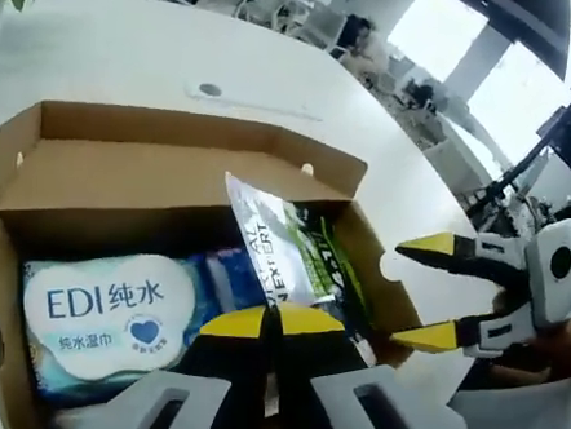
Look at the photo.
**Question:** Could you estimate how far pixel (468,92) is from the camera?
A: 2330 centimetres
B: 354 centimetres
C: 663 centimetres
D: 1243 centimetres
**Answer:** B

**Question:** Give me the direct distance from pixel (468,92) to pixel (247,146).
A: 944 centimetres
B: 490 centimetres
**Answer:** B

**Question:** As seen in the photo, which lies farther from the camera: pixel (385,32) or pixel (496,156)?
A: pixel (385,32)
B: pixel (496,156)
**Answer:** A

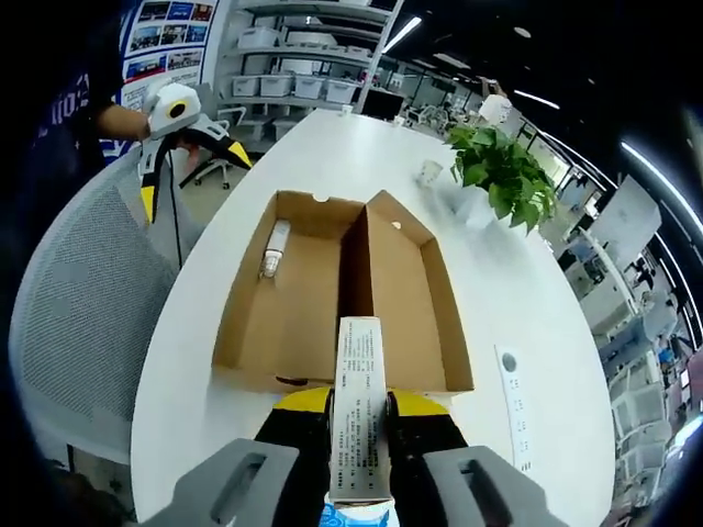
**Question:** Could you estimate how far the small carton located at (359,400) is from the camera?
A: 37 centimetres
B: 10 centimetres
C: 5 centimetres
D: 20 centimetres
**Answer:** B

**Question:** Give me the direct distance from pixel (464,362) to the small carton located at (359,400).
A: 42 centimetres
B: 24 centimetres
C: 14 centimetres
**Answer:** B

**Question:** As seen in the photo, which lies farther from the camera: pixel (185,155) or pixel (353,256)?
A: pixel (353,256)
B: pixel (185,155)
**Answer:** B

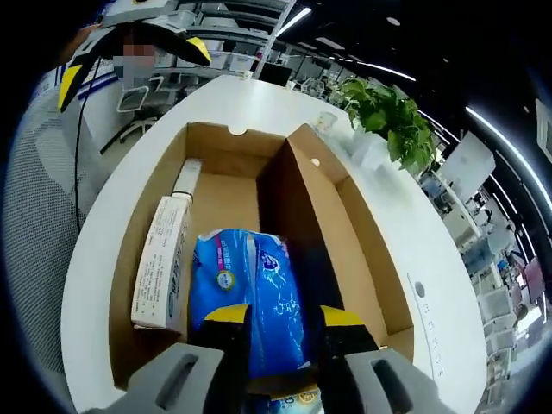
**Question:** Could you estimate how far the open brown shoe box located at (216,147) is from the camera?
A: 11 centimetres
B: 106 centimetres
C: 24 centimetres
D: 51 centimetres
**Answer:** C

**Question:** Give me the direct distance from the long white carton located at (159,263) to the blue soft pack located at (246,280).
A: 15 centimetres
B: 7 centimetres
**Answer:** B

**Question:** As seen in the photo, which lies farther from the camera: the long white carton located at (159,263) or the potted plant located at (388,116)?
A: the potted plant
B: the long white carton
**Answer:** A

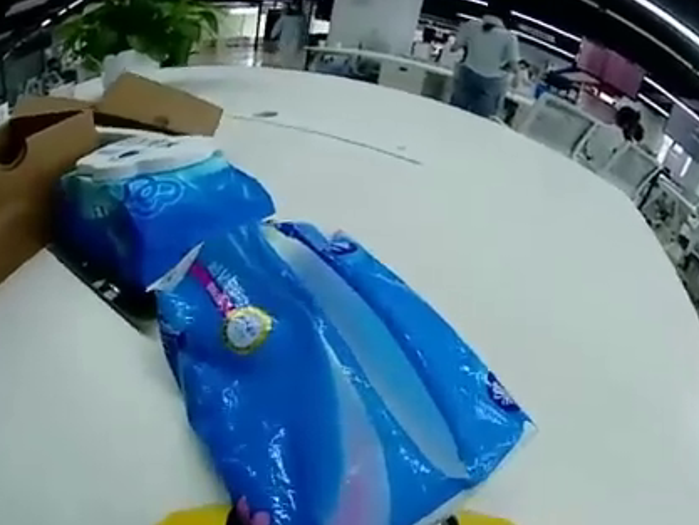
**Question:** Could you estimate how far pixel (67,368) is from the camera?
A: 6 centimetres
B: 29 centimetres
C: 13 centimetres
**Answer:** C

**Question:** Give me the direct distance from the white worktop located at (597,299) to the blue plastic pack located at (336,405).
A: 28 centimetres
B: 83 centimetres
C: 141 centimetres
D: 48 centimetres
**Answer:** A

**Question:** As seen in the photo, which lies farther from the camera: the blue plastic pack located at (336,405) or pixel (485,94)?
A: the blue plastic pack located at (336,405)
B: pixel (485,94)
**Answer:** B

